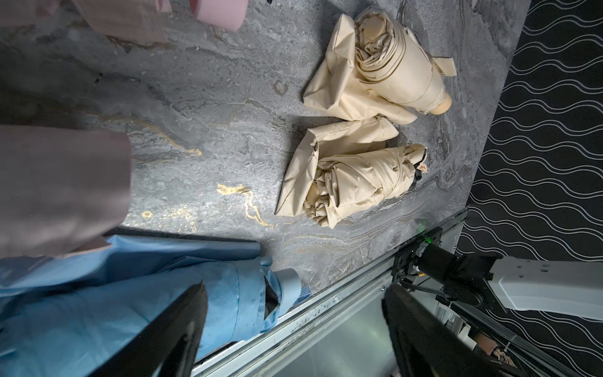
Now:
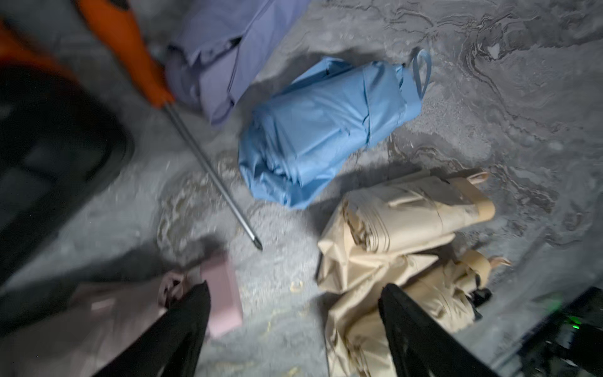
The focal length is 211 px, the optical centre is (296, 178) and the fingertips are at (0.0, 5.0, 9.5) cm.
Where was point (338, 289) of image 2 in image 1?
[326, 106]
